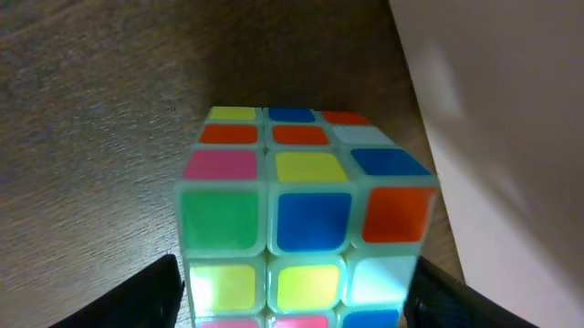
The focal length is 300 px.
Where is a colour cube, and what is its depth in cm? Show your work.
Position in the image: (305, 197)
Edge pixels: (177, 217), (429, 217)
Apparent span = 429 - 177 = 252 px
Actual span ≈ 5.6 cm
Distance = focal length · actual span / apparent span = 300 · 5.6 / 252 = 6.7 cm
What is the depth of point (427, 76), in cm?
10.3
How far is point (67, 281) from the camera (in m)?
0.14
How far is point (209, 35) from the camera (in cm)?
9.7
